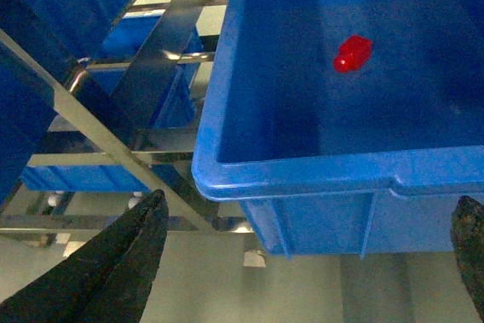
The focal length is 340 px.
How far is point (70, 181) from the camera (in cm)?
89.1
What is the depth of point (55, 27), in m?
0.520
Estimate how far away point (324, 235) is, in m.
0.285
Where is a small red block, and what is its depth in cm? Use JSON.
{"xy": [351, 53], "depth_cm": 49.3}
